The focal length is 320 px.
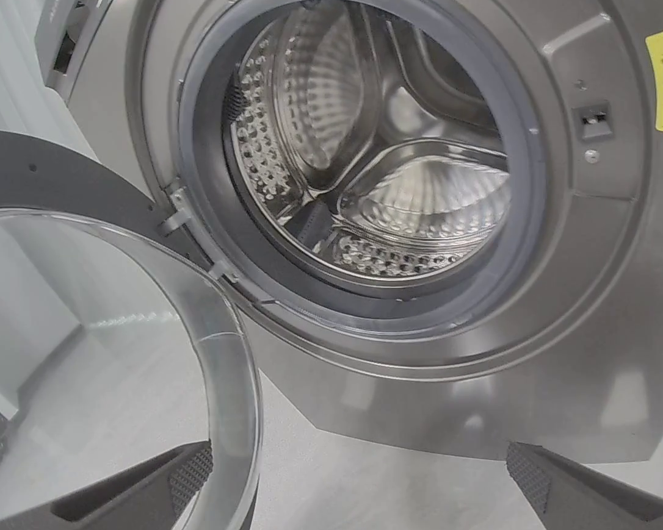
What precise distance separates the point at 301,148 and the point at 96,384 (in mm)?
1929

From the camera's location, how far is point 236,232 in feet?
1.16

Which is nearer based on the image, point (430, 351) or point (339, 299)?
point (430, 351)

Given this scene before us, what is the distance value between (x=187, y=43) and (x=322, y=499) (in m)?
0.68

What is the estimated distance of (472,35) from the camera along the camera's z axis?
0.14 m

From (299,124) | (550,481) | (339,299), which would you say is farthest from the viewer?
(299,124)

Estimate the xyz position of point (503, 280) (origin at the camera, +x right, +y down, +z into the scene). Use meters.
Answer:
(0.129, 0.011, 0.219)

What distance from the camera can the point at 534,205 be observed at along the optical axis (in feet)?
0.59

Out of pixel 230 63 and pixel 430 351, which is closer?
pixel 230 63

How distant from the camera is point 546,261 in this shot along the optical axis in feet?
0.66

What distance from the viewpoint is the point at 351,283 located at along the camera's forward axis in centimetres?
38.8

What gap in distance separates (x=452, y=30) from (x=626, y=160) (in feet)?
0.41

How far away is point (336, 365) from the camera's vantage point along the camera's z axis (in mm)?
395

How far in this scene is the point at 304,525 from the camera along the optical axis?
46.1 cm

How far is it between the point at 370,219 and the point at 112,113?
416mm

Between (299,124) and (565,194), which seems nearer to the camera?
(565,194)

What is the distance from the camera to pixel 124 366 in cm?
156.0

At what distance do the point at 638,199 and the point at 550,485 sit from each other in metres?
0.18

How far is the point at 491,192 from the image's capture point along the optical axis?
45.3 centimetres

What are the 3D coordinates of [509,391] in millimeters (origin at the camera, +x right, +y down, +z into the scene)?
(188, 133, 290)

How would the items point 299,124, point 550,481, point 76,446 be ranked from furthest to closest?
point 76,446, point 299,124, point 550,481

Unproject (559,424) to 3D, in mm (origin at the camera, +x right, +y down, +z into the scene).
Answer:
(263, 183, 286)

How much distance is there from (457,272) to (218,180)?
0.872ft
